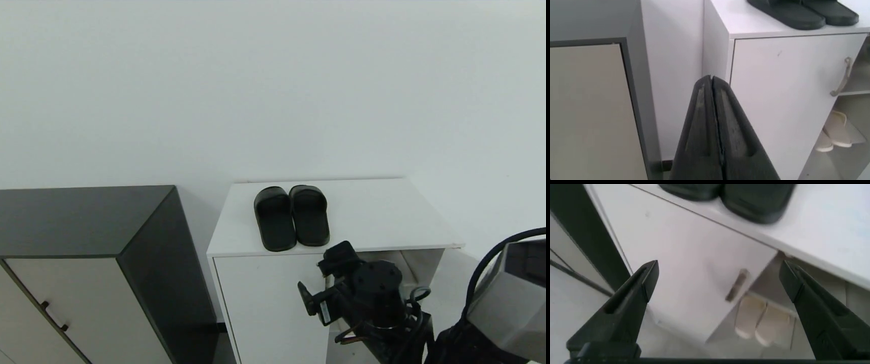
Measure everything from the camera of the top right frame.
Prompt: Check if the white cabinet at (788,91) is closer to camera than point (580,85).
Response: No

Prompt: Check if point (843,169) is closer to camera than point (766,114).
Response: No

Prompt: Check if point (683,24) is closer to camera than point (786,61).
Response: No

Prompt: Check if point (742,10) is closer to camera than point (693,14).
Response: Yes

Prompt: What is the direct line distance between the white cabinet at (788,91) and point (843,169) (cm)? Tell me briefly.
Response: Somewhere around 58.3 cm.

